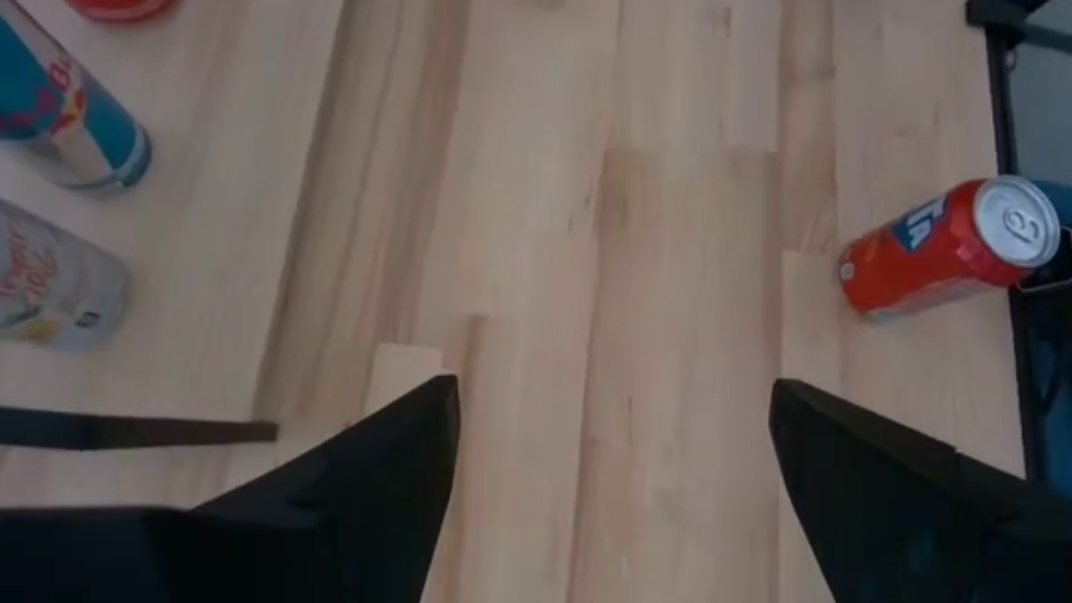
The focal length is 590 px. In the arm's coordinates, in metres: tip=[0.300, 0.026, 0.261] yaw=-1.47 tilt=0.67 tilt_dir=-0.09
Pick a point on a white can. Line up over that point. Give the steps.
White can: pixel (62, 282)
Spot straight below the gripper: (533, 469)
Offset right in the picture ≈ -0.218 m
Offset up in the picture ≈ 0.074 m
Picture right, in the arm's axes = (cos(yaw), sin(yaw)) = (cos(-1.47), sin(-1.47)) = (0.101, -0.995)
Picture up, in the arm's axes = (-sin(yaw), cos(yaw)) = (0.995, 0.101)
Move = offset right × picture right + offset up × picture up = -0.218 × (0.101, -0.995) + 0.074 × (0.995, 0.101) = (0.052, 0.224) m
Target = tip + move = (0.300, 0.026) + (0.052, 0.224) = (0.352, 0.250) m
Length of the move = √(0.052² + 0.224²) = 0.230 m
Already lined up (within 0.02 m)? 0.230 ≥ 0.02, so no
